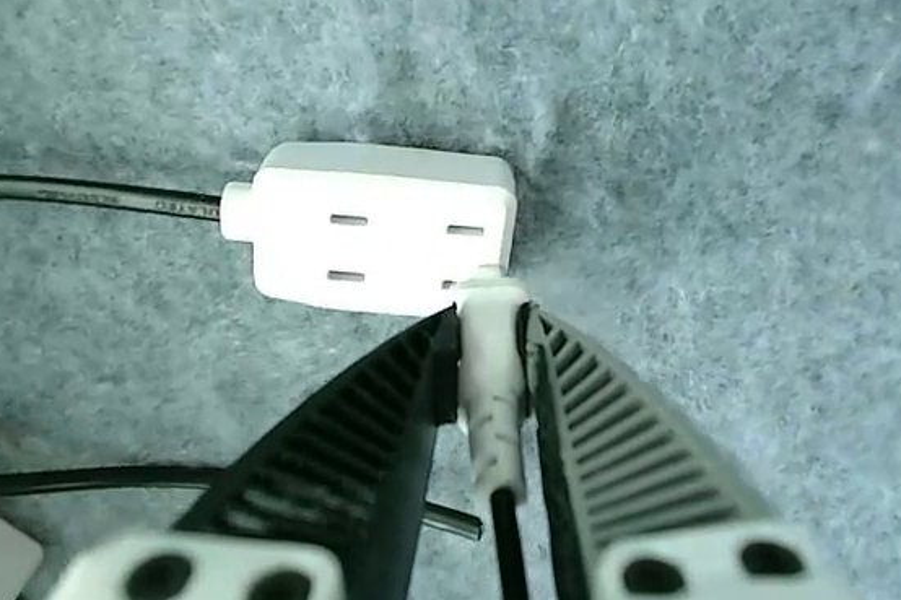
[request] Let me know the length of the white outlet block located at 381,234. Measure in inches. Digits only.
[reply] 2.4
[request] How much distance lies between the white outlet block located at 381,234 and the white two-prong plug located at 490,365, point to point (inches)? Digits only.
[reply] 1.4
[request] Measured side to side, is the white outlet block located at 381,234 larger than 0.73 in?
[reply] yes
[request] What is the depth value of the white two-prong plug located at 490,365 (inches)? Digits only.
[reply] 5.0
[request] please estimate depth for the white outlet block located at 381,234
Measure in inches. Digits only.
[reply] 5.6
